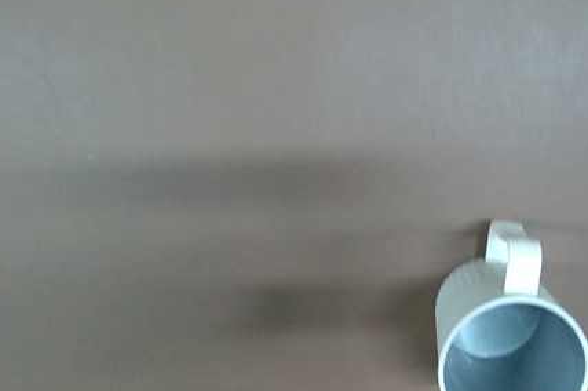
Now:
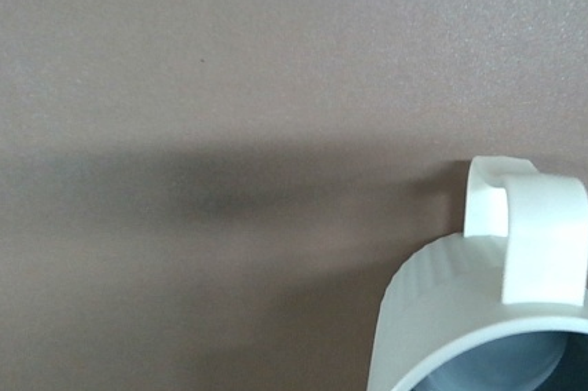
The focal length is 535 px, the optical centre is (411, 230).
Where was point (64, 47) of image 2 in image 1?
[282, 151]
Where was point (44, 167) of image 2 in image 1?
[264, 211]
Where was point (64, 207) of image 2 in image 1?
[271, 233]
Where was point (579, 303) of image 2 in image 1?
[536, 294]
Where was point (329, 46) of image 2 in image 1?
[421, 157]
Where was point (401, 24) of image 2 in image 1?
[459, 148]
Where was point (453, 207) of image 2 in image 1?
[480, 244]
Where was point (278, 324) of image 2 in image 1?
[380, 302]
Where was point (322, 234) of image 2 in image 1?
[409, 254]
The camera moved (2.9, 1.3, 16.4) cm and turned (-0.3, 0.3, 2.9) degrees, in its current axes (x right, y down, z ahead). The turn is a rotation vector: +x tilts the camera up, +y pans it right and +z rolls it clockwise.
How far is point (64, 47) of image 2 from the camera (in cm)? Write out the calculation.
Match in image 1: (282, 151)
Lens distortion: small
Without the rotation = (282, 151) rotated by (0.3, -0.3, -2.9) degrees = (275, 155)
Shift in x = 275 - 64 = 211 px
Pixels from centre = 275 - 411 = -136 px
Depth = (focal length * move right - pixels from centre * move ahead) / shift = (535 * 2.9 - (-136) * 16.4) / 211 = (1551.5 - (-2230.4)) / 211 = 3781.9 / 211 = 17.9 cm
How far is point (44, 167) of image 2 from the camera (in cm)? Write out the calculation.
Match in image 1: (264, 211)
Lens distortion: small
Without the rotation = (264, 211) rotated by (0.3, -0.3, -2.9) degrees = (260, 216)
Shift in x = 260 - 44 = 216 px
Pixels from centre = 260 - 411 = -151 px
Depth = (focal length * move right - pixels from centre * move ahead) / shift = (535 * 2.9 - (-151) * 16.4) / 216 = (1551.5 - (-2476.4)) / 216 = 4027.9 / 216 = 18.6 cm
